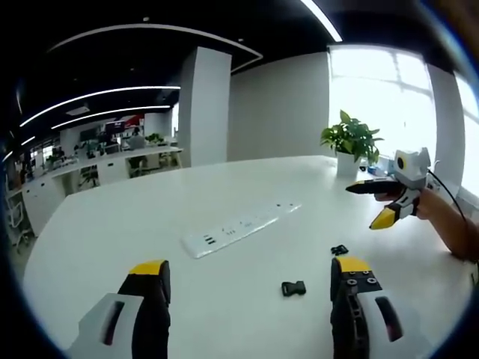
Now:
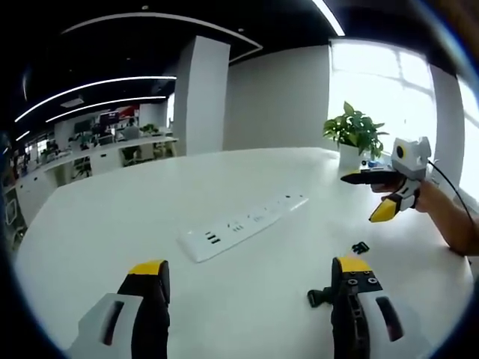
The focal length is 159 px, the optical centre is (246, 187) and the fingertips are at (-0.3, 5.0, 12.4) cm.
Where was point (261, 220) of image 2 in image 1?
[253, 225]
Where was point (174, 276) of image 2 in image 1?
[174, 275]
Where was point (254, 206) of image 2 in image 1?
[250, 212]
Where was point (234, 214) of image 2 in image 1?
[230, 220]
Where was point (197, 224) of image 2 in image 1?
[196, 228]
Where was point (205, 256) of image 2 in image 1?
[203, 252]
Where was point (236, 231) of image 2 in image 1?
[229, 234]
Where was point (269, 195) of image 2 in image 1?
[264, 203]
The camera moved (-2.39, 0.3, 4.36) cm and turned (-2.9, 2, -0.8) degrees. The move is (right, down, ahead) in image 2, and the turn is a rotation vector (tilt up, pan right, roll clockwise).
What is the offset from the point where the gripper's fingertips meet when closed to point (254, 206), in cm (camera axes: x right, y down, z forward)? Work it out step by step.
Match in image 1: (250, 212)
Lens distortion: too large to triangulate
Estimated depth ≈ 29.9 cm
Right of the camera = (x - centre x) · depth / focal length = (254 - 246) · 29.9 / 159 = 1.5 cm
Down from the camera = (y - centre y) · depth / focal length = (206 - 187) · 29.9 / 159 = 3.6 cm
From the fingertips = (right, down, depth) - fingertips = (1.5, 3.6, 29.9) - (-0.3, 5.0, 12.4) = (1.8, -1.4, 17.5) cm
If I closed now, would that point be between the fingertips? no
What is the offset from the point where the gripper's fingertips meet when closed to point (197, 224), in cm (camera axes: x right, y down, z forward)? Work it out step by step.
Match in image 1: (196, 228)
Lens distortion: small
Corrected for the turn = (196, 228) rotated by (2.9, -2, 0.8) degrees = (190, 219)
Disparity in x = 190 - 197 = -7 px, too small to triangulate
Estimated depth ≈ 23.6 cm
Right of the camera ≈ -7.7 cm
Down from the camera ≈ 5.7 cm
From the fingertips = (right, down, depth) - fingertips = (-7.7, 5.7, 23.6) - (-0.3, 5.0, 12.4) = (-7.4, 0.7, 11.2) cm
If I closed now, would that point be between the fingertips? no
